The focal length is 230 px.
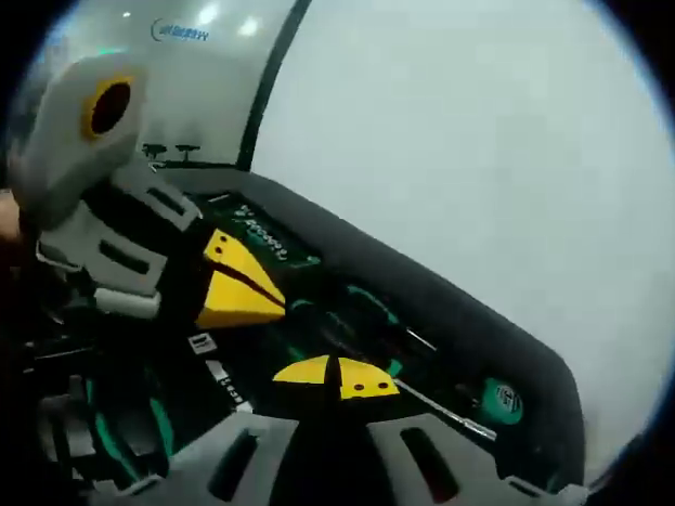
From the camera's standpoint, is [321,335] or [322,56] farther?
[322,56]

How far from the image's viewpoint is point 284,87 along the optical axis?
704 millimetres

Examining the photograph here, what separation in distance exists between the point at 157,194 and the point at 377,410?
0.14 metres

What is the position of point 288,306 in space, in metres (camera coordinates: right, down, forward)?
(-0.041, 0.045, 0.187)

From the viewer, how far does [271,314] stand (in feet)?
0.37

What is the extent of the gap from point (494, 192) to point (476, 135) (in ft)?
0.41

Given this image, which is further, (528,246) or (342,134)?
(342,134)

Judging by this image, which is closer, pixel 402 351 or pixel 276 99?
pixel 402 351

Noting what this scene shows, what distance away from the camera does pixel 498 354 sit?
0.664 ft

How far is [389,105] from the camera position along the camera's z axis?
0.48m

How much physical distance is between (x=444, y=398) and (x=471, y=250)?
1.186 ft

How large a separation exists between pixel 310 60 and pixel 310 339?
88.3cm

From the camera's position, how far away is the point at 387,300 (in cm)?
24.5

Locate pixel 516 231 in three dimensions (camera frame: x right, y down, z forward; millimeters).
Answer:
(348, -42, 346)

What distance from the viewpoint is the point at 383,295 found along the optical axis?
253mm

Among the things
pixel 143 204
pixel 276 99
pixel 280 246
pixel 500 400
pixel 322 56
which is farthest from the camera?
pixel 276 99

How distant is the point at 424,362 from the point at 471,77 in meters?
0.55

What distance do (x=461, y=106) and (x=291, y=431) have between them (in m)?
0.56

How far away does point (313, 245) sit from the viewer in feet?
1.03

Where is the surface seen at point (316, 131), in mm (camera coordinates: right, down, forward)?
(-63, -375, 637)

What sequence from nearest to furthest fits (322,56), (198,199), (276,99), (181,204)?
(181,204) → (198,199) → (322,56) → (276,99)

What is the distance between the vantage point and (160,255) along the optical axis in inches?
3.25

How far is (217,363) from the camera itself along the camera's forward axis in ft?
0.38
